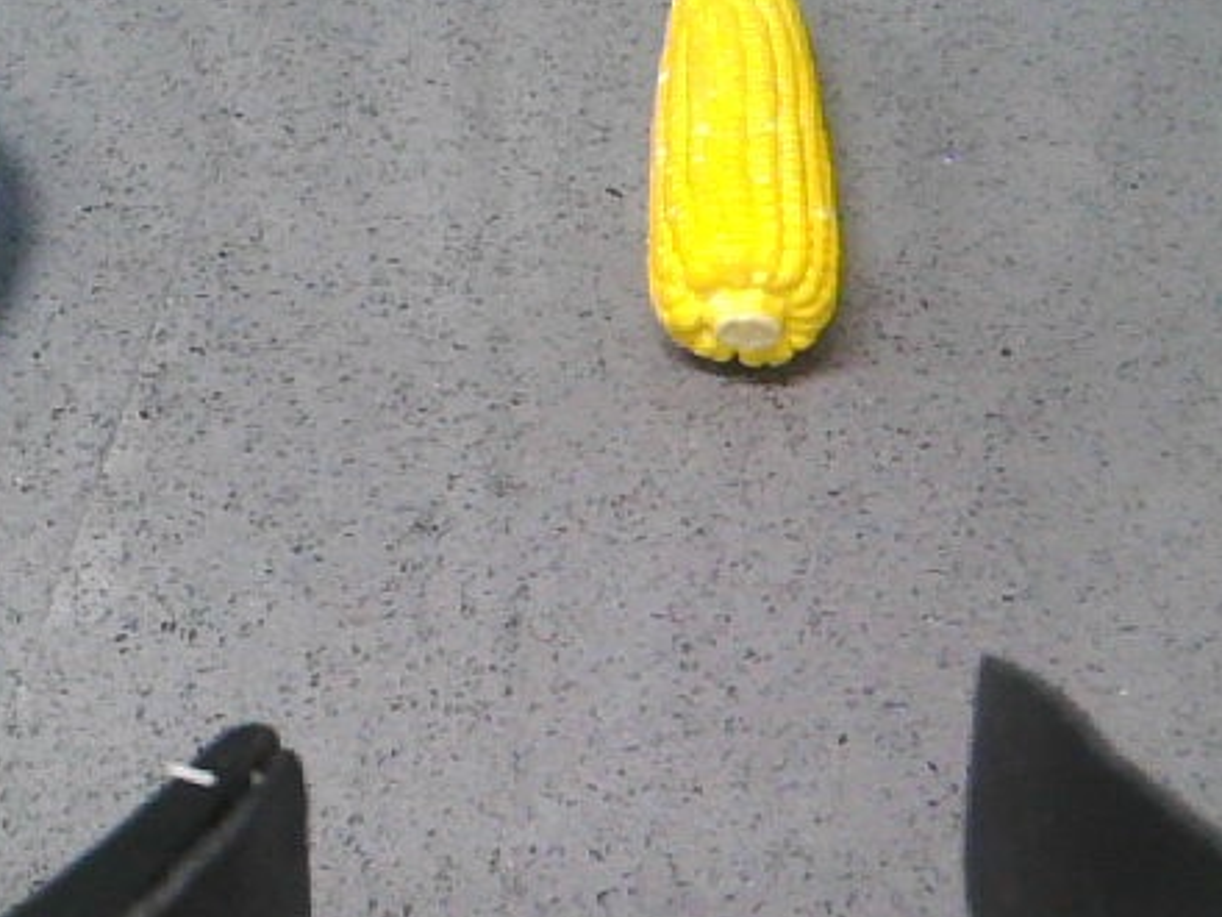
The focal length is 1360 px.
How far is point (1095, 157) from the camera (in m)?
0.436
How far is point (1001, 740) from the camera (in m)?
0.109
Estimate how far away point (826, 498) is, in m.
0.350
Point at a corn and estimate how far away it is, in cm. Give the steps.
Location: (748, 151)
Opposite edges: (651, 148), (831, 148)
Apparent size = 831 - 651 = 180 px
Actual size: about 5.0 cm
Depth = focal length * actual size / apparent size = 1360 * 5.0 / 180 = 37.8 cm
